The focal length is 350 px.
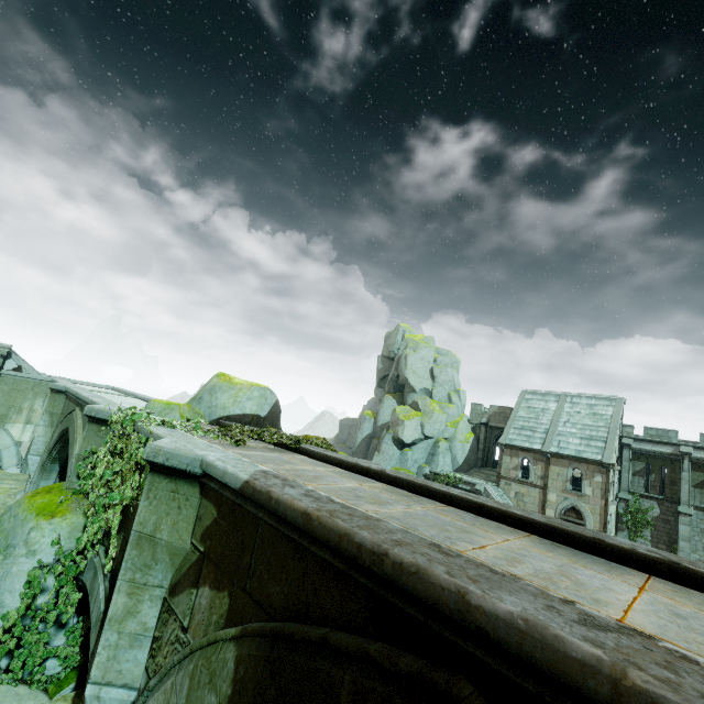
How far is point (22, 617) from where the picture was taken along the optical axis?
21.4 ft

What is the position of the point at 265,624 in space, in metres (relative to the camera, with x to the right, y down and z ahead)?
(-0.80, 2.52, 3.26)

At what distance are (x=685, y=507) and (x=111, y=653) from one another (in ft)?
122

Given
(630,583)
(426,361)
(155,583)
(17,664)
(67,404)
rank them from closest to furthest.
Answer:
(630,583), (155,583), (17,664), (67,404), (426,361)

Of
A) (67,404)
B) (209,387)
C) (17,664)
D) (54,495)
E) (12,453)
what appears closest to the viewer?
(17,664)

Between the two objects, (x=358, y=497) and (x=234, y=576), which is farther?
(x=358, y=497)

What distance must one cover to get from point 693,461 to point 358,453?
3101 centimetres

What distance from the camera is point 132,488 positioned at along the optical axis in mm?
6730

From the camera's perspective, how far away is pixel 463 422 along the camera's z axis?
4000 cm

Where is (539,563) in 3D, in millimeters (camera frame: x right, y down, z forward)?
(1976, 2231, 3709)

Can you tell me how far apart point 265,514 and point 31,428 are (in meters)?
22.1

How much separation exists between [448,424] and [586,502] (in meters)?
14.3

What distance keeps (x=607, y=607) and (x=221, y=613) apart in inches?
147

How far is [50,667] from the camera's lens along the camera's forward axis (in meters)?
6.68

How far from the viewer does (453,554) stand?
2.70 meters

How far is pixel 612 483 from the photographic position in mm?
28062

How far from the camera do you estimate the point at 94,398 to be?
10.8m

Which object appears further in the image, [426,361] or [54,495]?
[426,361]

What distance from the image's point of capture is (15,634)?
6344mm

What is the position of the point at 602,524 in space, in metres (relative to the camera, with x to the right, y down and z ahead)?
(19.05, 13.11, 26.80)

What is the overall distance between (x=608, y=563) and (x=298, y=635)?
12.5 feet

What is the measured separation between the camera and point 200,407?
12625 mm

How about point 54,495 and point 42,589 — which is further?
point 54,495
